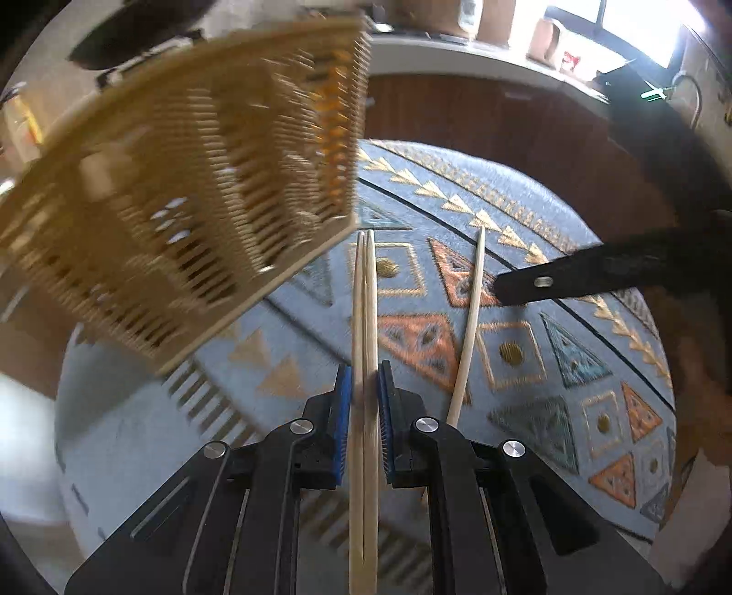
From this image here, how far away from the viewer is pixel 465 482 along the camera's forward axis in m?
0.053

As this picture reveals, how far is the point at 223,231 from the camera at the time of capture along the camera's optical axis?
12.1cm

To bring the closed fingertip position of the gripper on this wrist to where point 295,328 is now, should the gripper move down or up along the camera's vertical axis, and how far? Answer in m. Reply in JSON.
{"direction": "up", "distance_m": 0.021}

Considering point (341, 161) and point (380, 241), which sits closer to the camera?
point (341, 161)

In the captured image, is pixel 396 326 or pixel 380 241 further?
pixel 380 241

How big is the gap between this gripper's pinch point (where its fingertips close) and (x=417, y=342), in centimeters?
3.7

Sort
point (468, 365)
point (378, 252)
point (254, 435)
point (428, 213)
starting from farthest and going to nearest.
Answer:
point (428, 213), point (378, 252), point (468, 365), point (254, 435)

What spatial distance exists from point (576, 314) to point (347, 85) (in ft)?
0.682

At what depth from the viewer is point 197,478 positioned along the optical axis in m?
0.052

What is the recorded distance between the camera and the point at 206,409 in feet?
0.404

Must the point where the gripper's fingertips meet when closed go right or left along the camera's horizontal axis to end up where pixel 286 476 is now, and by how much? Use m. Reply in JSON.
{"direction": "left", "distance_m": 0.018}

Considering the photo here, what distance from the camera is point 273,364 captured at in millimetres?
139

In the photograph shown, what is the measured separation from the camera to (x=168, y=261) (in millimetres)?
106

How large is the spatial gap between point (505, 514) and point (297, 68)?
0.161m

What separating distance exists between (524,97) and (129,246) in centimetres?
77.5

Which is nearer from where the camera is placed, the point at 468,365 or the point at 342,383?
the point at 342,383

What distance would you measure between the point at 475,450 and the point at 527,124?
84.4 cm

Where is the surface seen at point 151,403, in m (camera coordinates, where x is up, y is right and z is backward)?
(-0.057, -0.123, -0.119)

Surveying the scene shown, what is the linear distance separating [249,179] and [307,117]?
3.9 centimetres

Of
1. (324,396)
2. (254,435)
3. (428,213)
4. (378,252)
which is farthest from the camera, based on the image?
(428,213)

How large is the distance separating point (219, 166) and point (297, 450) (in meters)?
0.108

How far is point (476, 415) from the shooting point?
0.429ft

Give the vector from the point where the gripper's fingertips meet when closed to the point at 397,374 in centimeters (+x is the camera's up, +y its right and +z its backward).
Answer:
(-0.1, 1.7, -1.0)

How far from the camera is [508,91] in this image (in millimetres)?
426

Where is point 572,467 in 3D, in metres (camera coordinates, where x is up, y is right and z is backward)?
(-0.097, 0.123, -0.112)

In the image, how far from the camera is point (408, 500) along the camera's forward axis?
0.357 ft

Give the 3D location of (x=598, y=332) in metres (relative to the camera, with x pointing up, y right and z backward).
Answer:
(-0.022, 0.177, -0.159)
